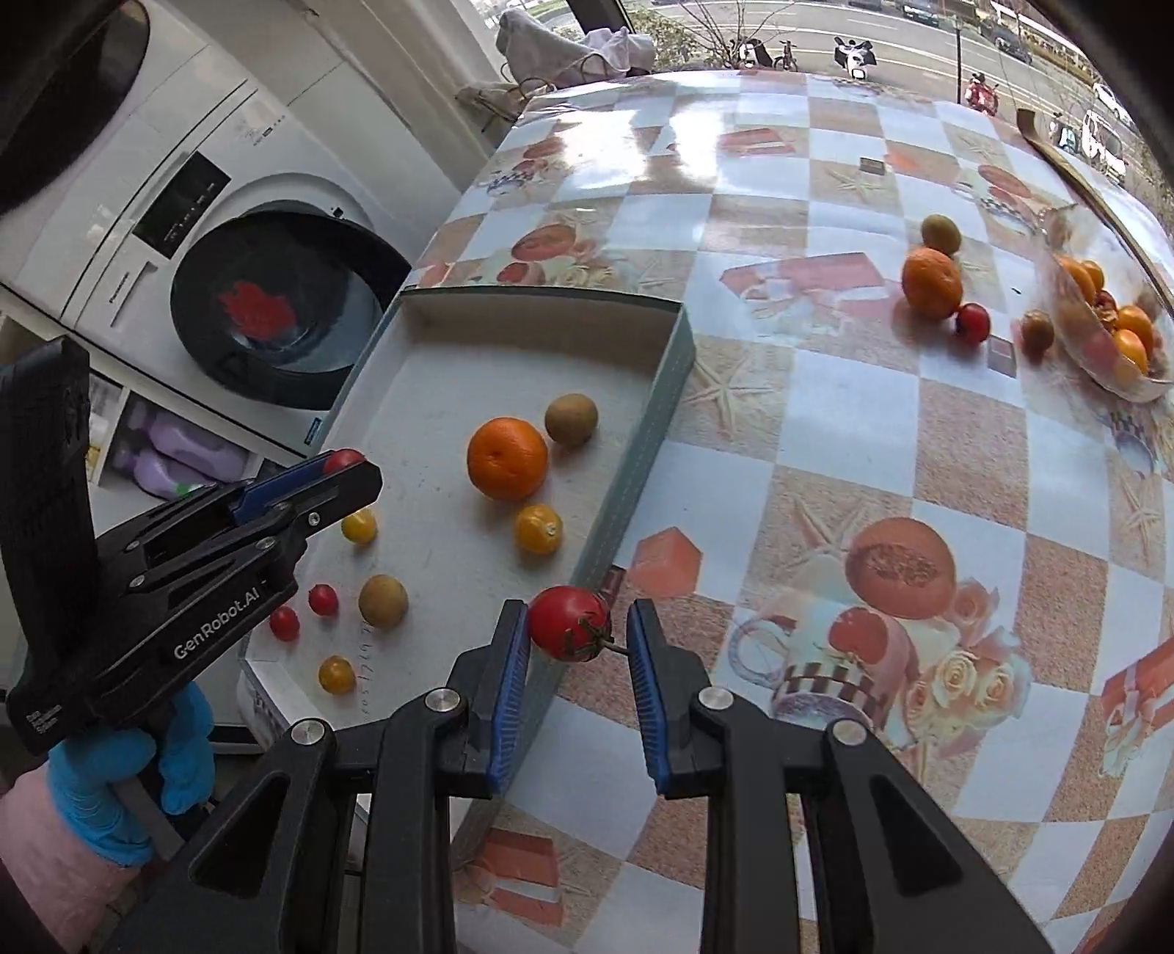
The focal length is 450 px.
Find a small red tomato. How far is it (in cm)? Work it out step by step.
Position in the image: (569, 621)
Edge pixels: (569, 586), (569, 661)
Apparent size = 661 - 586 = 75 px
Real size: about 2.1 cm
Distance from the camera = focal length * real size / apparent size = 450 * 2.1 / 75 = 12.6 cm
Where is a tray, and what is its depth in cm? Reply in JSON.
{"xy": [454, 359], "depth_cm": 27.9}
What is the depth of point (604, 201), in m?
0.283
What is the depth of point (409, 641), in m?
0.224
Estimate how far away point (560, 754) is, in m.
0.181
